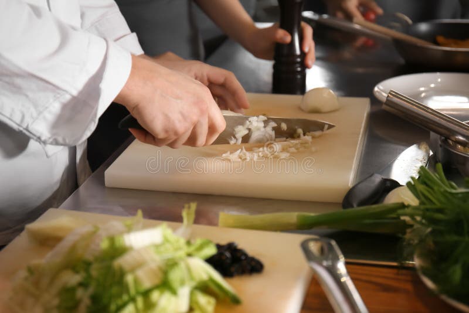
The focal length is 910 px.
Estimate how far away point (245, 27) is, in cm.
192.7
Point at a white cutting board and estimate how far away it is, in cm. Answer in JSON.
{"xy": [252, 176], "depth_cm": 131.6}
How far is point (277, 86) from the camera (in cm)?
173.5
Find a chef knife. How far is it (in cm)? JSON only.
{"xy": [242, 119], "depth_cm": 143.4}
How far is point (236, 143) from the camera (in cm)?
141.9
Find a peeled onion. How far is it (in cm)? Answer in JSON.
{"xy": [319, 101], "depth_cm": 153.4}
